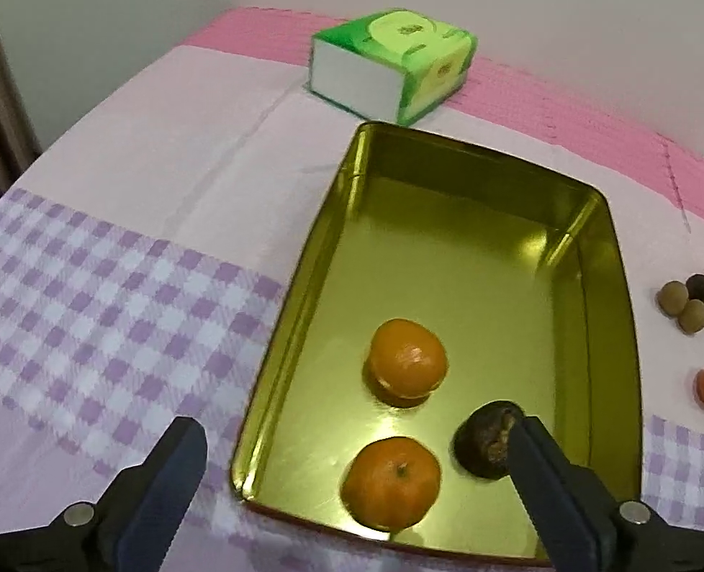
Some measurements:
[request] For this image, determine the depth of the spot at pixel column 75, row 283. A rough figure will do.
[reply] Roughly 24cm.
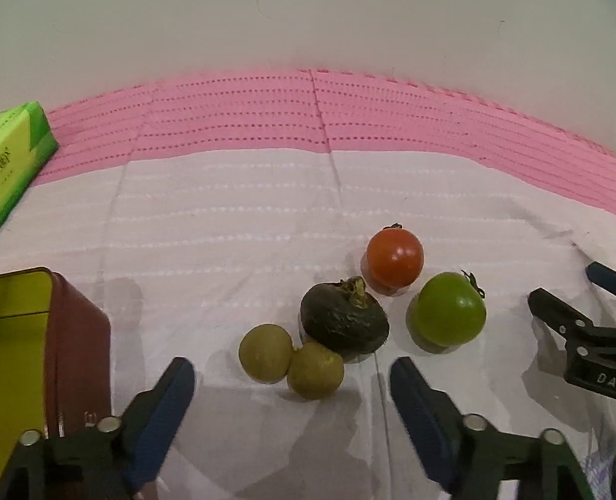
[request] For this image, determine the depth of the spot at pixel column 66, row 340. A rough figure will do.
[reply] Roughly 9cm.
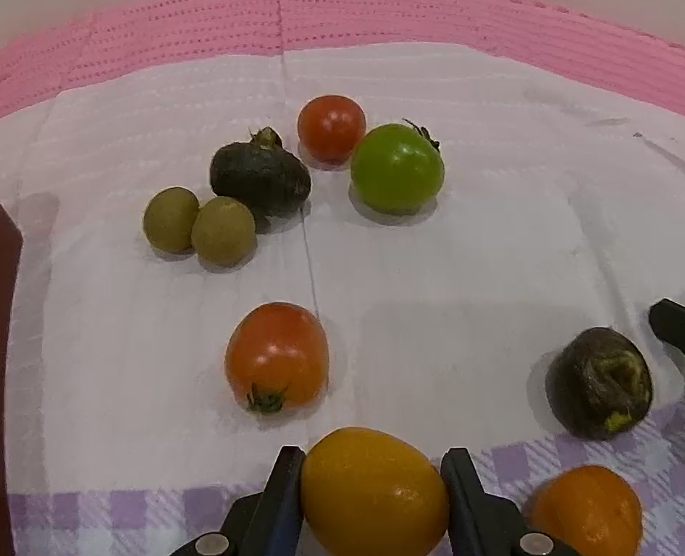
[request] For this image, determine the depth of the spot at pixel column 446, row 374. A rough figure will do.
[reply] Roughly 15cm.
